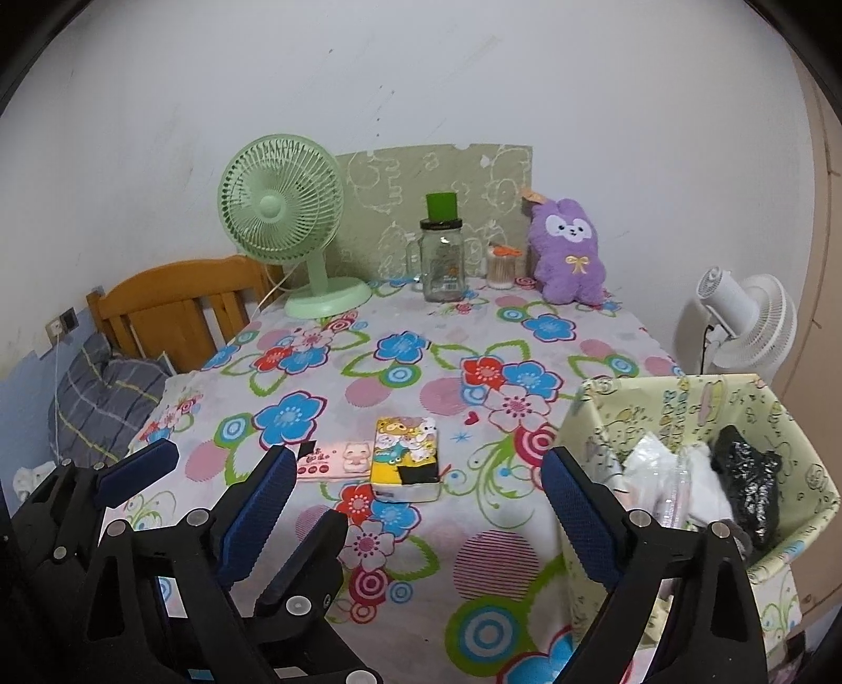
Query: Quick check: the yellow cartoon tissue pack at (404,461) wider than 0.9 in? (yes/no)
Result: yes
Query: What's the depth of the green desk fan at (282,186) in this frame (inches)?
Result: That's 15.3 in.
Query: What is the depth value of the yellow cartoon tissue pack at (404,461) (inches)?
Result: It's 9.4 in away.
